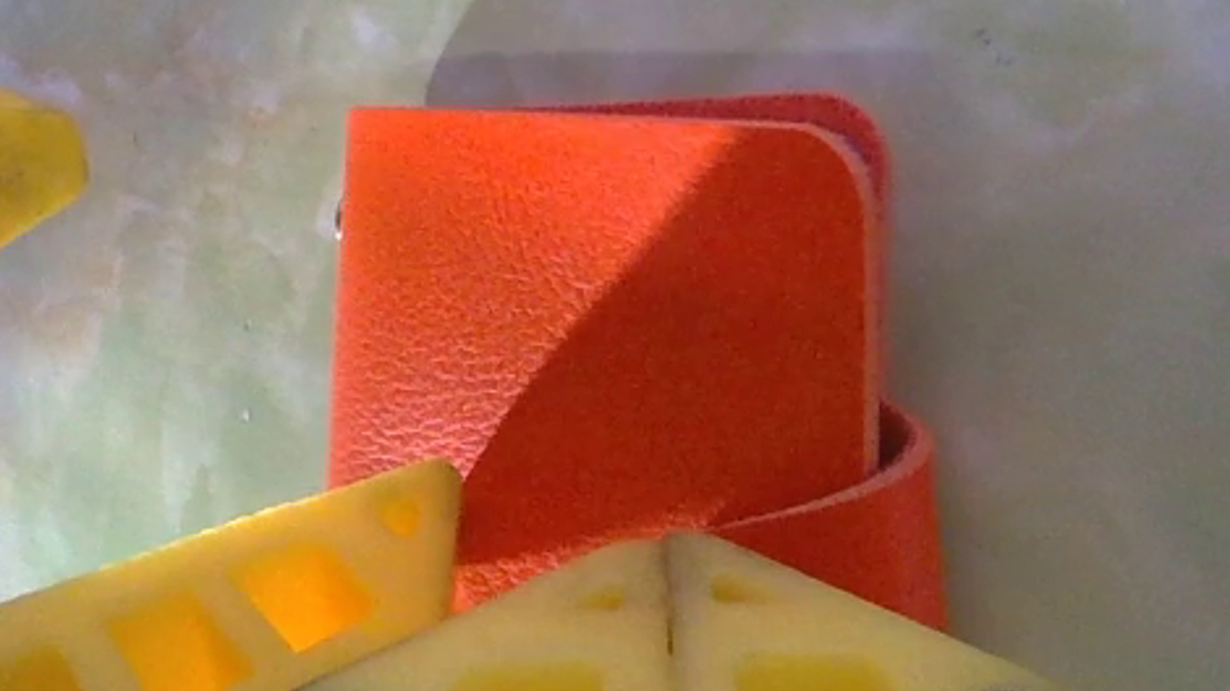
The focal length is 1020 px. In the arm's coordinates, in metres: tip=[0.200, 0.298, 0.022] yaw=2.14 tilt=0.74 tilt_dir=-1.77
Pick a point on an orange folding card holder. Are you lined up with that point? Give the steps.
Orange folding card holder: pixel (611, 310)
Where the gripper would land if it went straight down: (761, 546)
Offset right in the image ≈ -0.009 m
Offset up in the image ≈ 0.026 m
Image right, in the arm's axes = (cos(yaw), sin(yaw)) = (cos(2.14), sin(2.14)) = (-0.539, 0.842)
Image up, in the arm's axes = (-sin(yaw), cos(yaw)) = (-0.842, -0.539)
Move = offset right × image right + offset up × image up = -0.009 × (-0.539, 0.842) + 0.026 × (-0.842, -0.539) = (-0.017, -0.022) m
Target = tip + move = (0.200, 0.298) + (-0.017, -0.022) = (0.183, 0.276) m
Distance to move = √((-0.017)² + (-0.022)²) = 0.028 m
Lined up (within 0.02 m)? 0.028 ≥ 0.02, so no
